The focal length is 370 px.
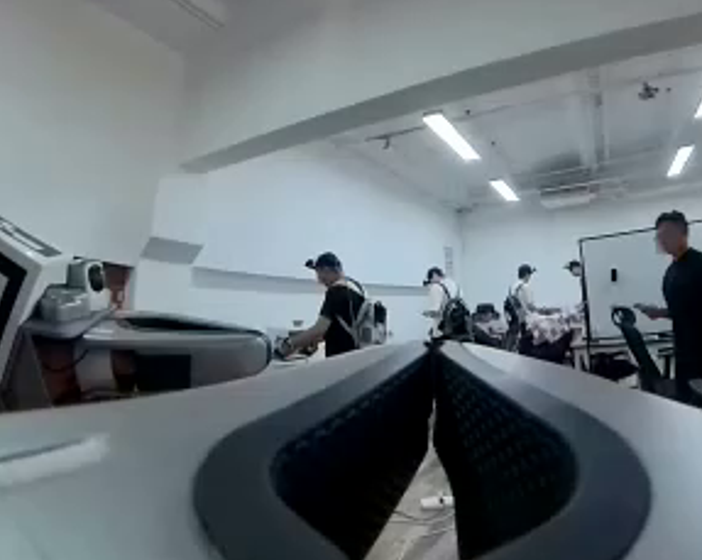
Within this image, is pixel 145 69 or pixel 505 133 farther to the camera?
pixel 505 133

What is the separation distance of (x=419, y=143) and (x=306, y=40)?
3.08m

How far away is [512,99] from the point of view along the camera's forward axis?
3552mm

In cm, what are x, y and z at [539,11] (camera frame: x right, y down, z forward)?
(72.1, -104.9, 106.0)

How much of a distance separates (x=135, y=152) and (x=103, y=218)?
1.698 ft

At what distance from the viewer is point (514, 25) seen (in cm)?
112.8

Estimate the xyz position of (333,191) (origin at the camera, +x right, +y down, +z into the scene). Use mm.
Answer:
(-224, -1029, 4345)

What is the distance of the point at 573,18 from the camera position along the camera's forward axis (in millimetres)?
981

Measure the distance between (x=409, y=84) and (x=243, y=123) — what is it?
116.1 centimetres

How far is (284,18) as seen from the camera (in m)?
2.00

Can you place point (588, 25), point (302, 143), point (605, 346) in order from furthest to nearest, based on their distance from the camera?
point (605, 346) > point (302, 143) > point (588, 25)

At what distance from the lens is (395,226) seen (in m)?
5.33

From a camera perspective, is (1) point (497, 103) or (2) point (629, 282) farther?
(1) point (497, 103)

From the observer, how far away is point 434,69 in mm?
1356

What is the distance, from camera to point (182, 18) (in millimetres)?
2306

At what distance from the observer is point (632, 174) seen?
482.7cm

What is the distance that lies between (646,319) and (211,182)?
12.865 feet

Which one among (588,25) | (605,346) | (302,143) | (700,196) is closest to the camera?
(588,25)

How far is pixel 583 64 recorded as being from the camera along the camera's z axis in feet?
3.67

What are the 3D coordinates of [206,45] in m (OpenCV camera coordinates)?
(-1.260, -1.787, 2.569)

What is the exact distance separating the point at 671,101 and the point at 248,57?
5116 millimetres

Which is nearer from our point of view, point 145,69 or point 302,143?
point 302,143

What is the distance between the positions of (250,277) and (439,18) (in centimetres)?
272.2
